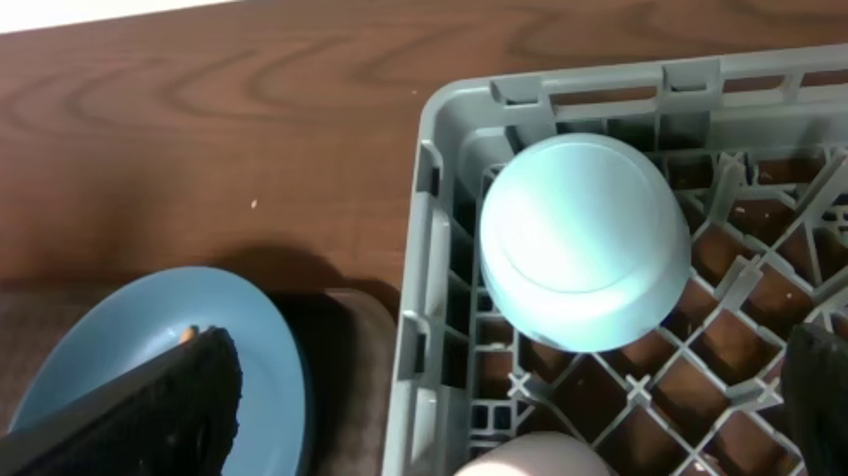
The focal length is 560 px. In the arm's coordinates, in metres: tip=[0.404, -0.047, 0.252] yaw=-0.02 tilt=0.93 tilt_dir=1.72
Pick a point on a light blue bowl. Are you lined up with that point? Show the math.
Light blue bowl: pixel (133, 326)
Spot straight below the gripper: (598, 436)
Error right in the picture: about -0.312 m
Error up in the picture: about 0.067 m
Picture right, in the arm's axes = (cos(yaw), sin(yaw)) = (cos(-0.02), sin(-0.02)) = (1.000, -0.020)
Picture up, in the arm's axes = (-sin(yaw), cos(yaw)) = (0.020, 1.000)
Move = error right * picture right + error up * picture up = -0.312 * (1.000, -0.020) + 0.067 * (0.020, 1.000) = (-0.311, 0.073) m
New position = tip + move = (0.404, -0.047) + (-0.311, 0.073) = (0.093, 0.026) m
Length of the move = sqrt((-0.311)^2 + 0.073^2) = 0.319 m
Lined up (within 0.02 m)? 0.319 >= 0.02, so no
